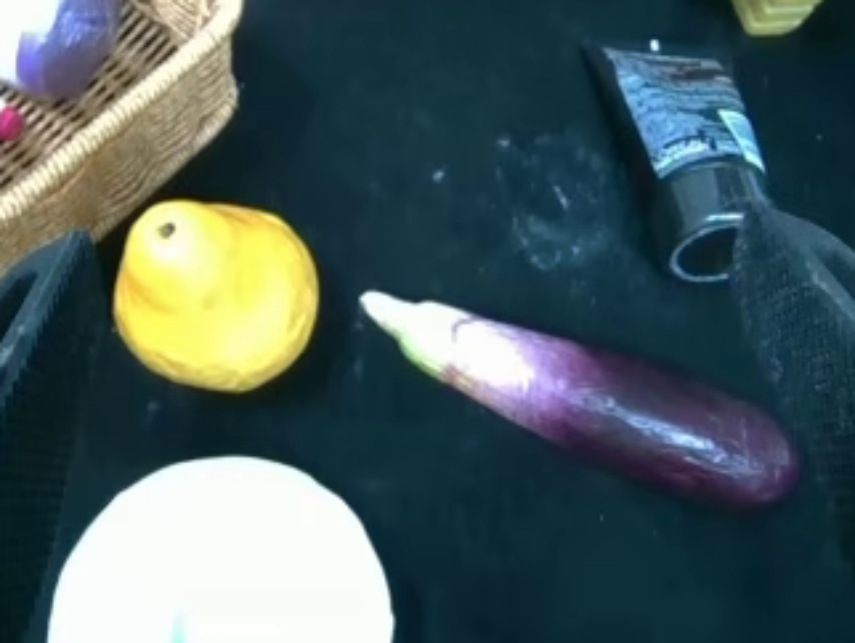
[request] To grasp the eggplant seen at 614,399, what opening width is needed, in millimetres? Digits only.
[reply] 37
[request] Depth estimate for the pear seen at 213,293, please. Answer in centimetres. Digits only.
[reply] 27.4
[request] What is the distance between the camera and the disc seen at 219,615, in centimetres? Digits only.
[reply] 28.0
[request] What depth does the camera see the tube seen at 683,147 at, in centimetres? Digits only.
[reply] 35.7
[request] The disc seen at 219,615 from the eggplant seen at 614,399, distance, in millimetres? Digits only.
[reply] 157
